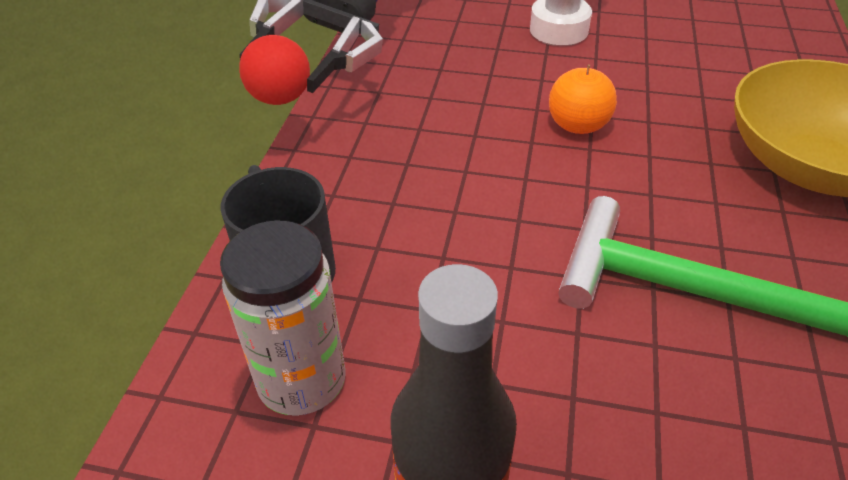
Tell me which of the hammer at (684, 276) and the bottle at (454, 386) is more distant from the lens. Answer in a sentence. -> That's the hammer.
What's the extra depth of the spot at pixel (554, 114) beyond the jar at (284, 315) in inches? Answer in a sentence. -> The gap is 11.4 inches.
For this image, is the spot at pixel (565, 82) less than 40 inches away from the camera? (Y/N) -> Y
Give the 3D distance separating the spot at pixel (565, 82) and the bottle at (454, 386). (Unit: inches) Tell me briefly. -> Roughly 18.5 inches in a straight line.
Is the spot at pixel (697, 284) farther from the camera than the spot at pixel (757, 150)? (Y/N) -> N
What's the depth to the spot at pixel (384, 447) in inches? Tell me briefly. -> Looks like 18.4 inches.
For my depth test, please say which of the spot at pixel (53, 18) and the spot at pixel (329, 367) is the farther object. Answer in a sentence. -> The more distant is the spot at pixel (53, 18).
